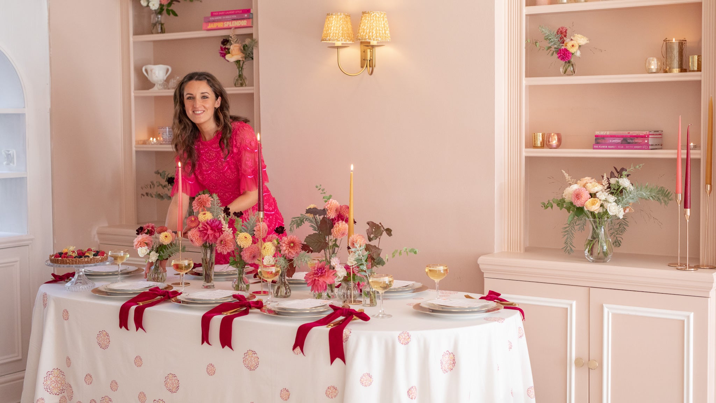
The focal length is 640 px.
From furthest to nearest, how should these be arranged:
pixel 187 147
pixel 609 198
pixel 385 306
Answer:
pixel 187 147
pixel 609 198
pixel 385 306

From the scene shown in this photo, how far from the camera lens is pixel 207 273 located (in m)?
2.52

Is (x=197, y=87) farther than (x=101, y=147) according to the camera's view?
No

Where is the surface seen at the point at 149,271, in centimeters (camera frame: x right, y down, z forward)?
(-86, 29, 263)

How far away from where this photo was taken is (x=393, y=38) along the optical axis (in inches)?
131

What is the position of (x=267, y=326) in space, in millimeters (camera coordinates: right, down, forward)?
(-281, 389, 1985)

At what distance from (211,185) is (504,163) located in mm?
1498

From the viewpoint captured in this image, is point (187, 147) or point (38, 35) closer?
point (187, 147)

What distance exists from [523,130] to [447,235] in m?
0.65

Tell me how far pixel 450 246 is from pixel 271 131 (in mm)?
1262

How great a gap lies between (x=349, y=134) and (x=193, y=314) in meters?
1.63

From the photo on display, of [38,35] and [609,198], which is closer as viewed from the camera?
[609,198]

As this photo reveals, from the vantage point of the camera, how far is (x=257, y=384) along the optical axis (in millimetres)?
2010

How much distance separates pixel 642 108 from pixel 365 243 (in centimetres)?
184

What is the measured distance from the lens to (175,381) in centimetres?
215

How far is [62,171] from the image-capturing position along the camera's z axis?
3.95 metres

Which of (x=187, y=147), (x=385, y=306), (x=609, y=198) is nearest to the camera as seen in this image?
(x=385, y=306)

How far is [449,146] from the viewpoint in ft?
10.5

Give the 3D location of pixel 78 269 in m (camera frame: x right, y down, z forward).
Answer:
(-1.14, 0.28, 2.60)

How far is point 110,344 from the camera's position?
2.29 meters

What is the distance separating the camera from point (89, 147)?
13.5ft

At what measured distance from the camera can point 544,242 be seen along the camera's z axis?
11.1 feet

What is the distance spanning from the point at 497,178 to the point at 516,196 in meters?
0.14
